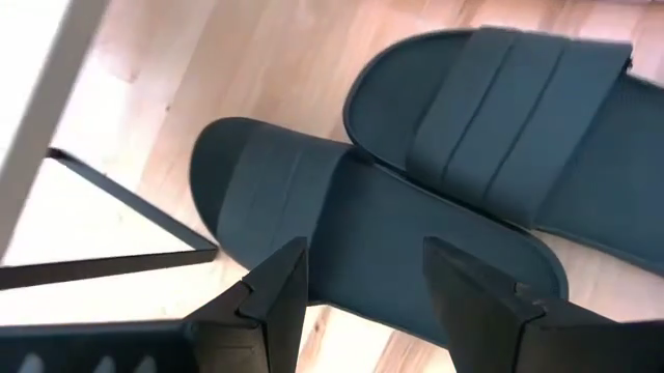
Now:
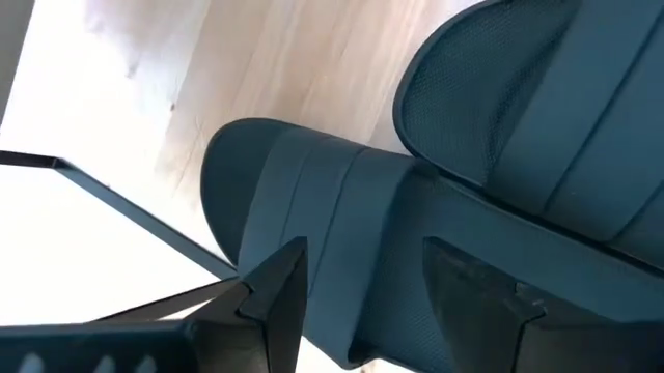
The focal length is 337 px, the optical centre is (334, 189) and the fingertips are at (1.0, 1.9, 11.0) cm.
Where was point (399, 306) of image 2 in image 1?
[340, 261]
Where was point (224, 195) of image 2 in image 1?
[207, 180]
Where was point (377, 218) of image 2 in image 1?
[320, 193]
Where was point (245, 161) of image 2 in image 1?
[226, 151]
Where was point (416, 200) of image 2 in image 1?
[356, 181]
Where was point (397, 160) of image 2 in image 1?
[338, 147]
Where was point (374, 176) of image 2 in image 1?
[319, 160]
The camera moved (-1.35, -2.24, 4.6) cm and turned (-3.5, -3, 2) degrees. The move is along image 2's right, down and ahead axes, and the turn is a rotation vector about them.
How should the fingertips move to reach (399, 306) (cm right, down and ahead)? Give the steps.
Same point in image 1: (340, 261)
Lens distortion: small
Without the rotation = (340, 261) rotated by (3.5, 3, -2) degrees = (360, 239)
Disparity in y = 239 - 306 = -67 px
Pixels from centre = 239 - 189 = 50 px
Depth = (focal length * move down - pixels from centre * move ahead) / disparity = (337 * (-2.24) - 50 * 4.6) / (-67) = (-754.88 - 230) / (-67) = -984.88 / (-67) = 14.7 cm
Right of the camera = (x - centre x) * depth / focal length = (399 - 334) * 14.7 / 337 = 2.8 cm
Down from the camera = (y - centre y) * depth / focal length = (306 - 189) * 14.7 / 337 = 5.1 cm
Offset = (right, down, depth) - fingertips = (2.8, 5.1, 14.7) - (1.0, 1.9, 11.0) = (1.8, 3.2, 3.7) cm
Is that point where the fingertips would close? no
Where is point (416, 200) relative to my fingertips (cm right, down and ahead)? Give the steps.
Same point in image 1: (356, 181)
Lens distortion: small
Without the rotation = (356, 181) rotated by (3.5, 3, -2) degrees = (373, 159)
Disparity in x = 373 - 416 = -43 px
Pixels from centre = 373 - 334 = 39 px
Depth = (focal length * move right - pixels from centre * move ahead) / disparity = (337 * (-1.35) - 39 * 4.6) / (-43) = (-454.95 - 179.4) / (-43) = -634.35 / (-43) = 14.8 cm
Right of the camera = (x - centre x) * depth / focal length = (416 - 334) * 14.8 / 337 = 3.6 cm
Down from the camera = (y - centre y) * depth / focal length = (200 - 189) * 14.8 / 337 = 0.5 cm
Offset = (right, down, depth) - fingertips = (3.6, 0.5, 14.8) - (1.0, 1.9, 11.0) = (2.6, -1.4, 3.8) cm
Is that point where the fingertips would close? no
